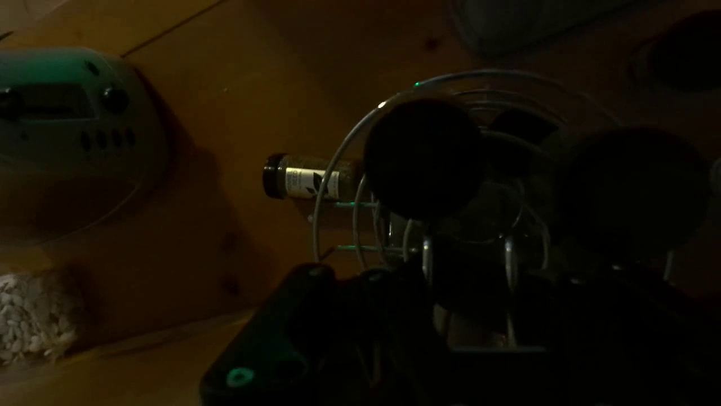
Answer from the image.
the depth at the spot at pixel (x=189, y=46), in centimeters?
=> 43.1 centimeters
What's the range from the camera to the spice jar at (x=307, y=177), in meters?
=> 0.378 meters
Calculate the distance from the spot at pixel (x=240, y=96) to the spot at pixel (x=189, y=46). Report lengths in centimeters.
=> 7.6 centimeters
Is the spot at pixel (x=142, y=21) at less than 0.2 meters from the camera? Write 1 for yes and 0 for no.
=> 0
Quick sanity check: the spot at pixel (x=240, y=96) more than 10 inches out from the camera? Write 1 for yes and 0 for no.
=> 1
